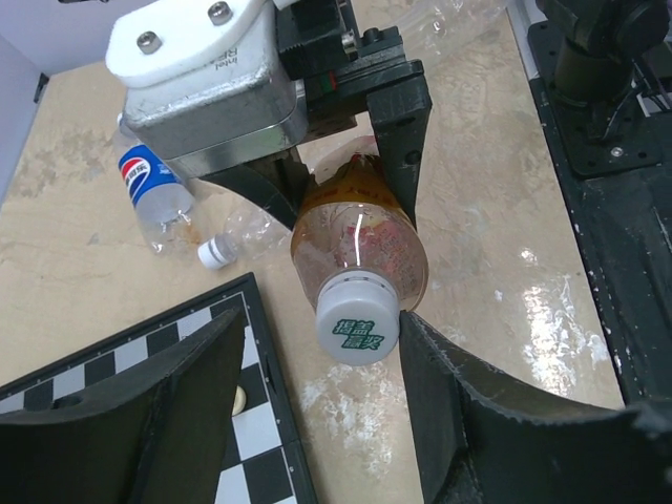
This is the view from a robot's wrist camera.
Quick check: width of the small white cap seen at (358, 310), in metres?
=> roughly 0.028 m
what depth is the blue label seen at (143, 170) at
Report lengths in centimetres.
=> 44.2 cm.
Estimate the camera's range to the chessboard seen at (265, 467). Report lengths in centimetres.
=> The camera is 31.9 cm from the chessboard seen at (265, 467).
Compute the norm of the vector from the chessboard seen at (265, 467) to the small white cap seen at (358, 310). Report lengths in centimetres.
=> The distance is about 24.3 cm.
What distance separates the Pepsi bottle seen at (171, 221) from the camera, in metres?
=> 0.424 m from the camera.
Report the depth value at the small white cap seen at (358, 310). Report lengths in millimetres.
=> I'd estimate 138 mm.
